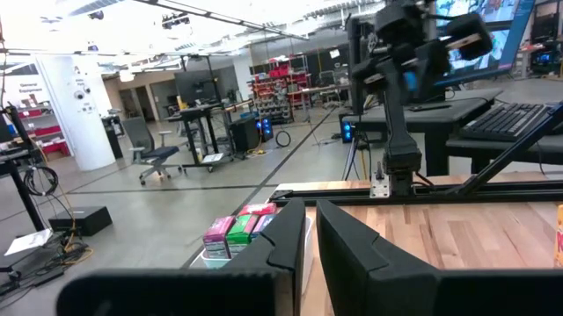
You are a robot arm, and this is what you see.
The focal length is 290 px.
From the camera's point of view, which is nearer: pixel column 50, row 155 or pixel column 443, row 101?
Pixel column 443, row 101.

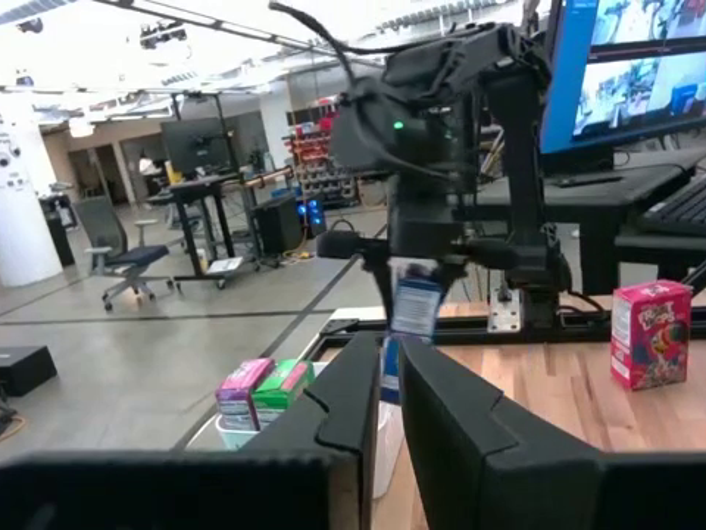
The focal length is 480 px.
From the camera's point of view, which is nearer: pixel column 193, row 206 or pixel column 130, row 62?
Pixel column 193, row 206.

